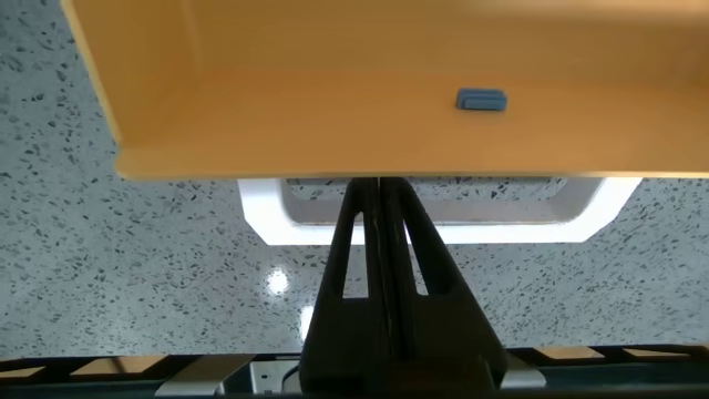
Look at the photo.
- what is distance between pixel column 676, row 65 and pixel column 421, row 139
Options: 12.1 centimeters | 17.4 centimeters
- 12.1 centimeters
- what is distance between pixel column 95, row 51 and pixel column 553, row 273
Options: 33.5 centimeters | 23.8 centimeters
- 23.8 centimeters
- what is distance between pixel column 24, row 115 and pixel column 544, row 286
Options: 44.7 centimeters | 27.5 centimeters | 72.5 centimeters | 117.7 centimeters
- 27.5 centimeters
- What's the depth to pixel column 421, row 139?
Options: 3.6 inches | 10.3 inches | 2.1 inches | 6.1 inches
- 3.6 inches
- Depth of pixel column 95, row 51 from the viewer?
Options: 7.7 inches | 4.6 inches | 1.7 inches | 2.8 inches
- 2.8 inches
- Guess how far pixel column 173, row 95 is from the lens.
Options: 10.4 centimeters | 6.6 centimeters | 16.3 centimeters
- 10.4 centimeters
